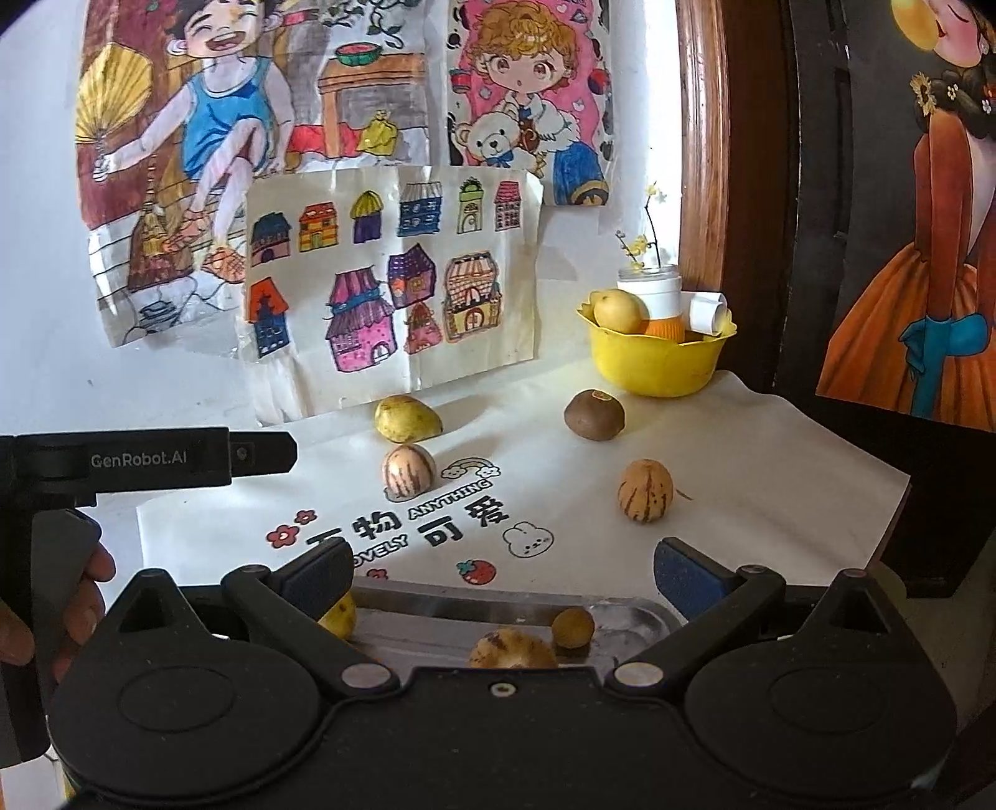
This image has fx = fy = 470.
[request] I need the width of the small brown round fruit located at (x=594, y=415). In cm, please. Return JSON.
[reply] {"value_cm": 6.3}
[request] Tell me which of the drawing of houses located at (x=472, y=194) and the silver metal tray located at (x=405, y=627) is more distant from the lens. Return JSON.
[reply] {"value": "drawing of houses"}
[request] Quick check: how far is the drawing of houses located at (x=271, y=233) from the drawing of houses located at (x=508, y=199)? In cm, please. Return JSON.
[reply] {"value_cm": 28.0}
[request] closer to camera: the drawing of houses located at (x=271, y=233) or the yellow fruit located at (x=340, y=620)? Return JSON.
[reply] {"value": "yellow fruit"}
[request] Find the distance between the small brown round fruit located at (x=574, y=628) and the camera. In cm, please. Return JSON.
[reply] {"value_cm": 27.9}
